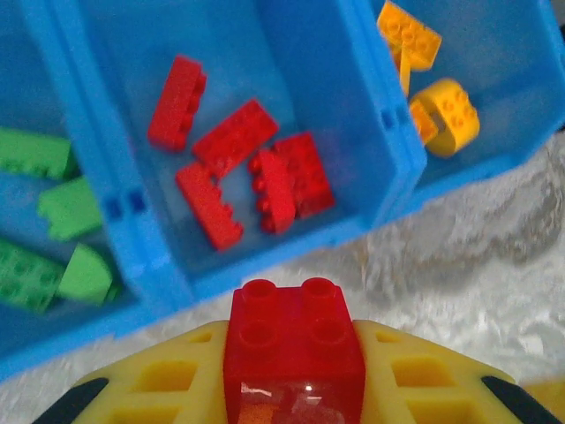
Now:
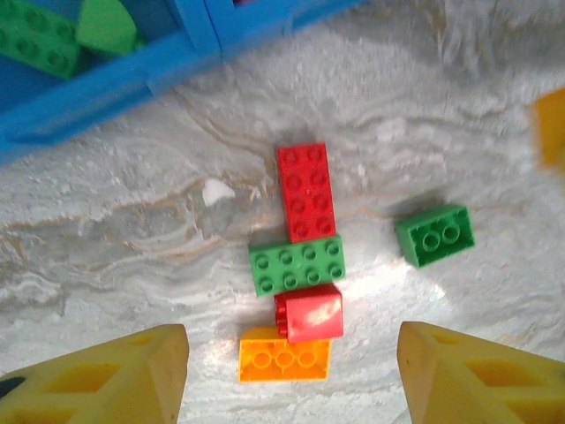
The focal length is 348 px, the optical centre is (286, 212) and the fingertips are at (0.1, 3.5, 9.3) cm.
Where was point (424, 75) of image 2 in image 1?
[350, 298]
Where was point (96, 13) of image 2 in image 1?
[78, 270]
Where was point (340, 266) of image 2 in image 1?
out of view
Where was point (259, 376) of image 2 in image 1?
out of view
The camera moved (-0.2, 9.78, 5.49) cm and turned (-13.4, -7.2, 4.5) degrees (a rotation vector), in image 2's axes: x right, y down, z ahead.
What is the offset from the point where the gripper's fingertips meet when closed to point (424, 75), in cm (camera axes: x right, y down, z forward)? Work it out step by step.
Same point in image 1: (350, 298)
Lens distortion: small
Without the rotation = (350, 298) rotated by (13.4, 7.2, -4.5) degrees = (398, 209)
Shift in y = 209 - 75 = 134 px
Pixels from centre = 209 - 212 = -3 px
Depth = (focal length × move down - pixels from centre × move ahead) / shift = (348 × 9.78 - (-3) × 5.49) / 134 = (3403.44 - (-16.47)) / 134 = 3419.91 / 134 = 25.5 cm
Right of the camera = (x - centre x) × depth / focal length = (424 - 286) × 25.5 / 348 = 10.1 cm
Down from the camera = (y - centre y) × depth / focal length = (75 - 212) × 25.5 / 348 = -10.0 cm
From the fingertips = (right, down, depth) - fingertips = (10.1, -10.0, 25.5) - (0.1, 3.5, 9.3) = (10.0, -13.5, 16.2) cm
Would the fingertips close on that exact spot? no
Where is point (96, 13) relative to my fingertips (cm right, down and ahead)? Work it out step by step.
Same point in image 1: (78, 270)
Lens distortion: small
Without the rotation = (78, 270) rotated by (13.4, 7.2, -4.5) degrees = (138, 200)
Shift in y = 200 - 13 = 187 px
Pixels from centre = 200 - 212 = -12 px
Depth = (focal length × move down - pixels from centre × move ahead) / shift = (348 × 9.78 - (-12) × 5.49) / 187 = (3403.44 - (-65.88)) / 187 = 3469.32 / 187 = 18.6 cm
Right of the camera ≈ -10.3 cm
Down from the camera ≈ -10.8 cm
From the fingertips = (right, down, depth) - fingertips = (-10.3, -10.8, 18.6) - (0.1, 3.5, 9.3) = (-10.4, -14.3, 9.3) cm
Would the fingertips close on that exact spot? no
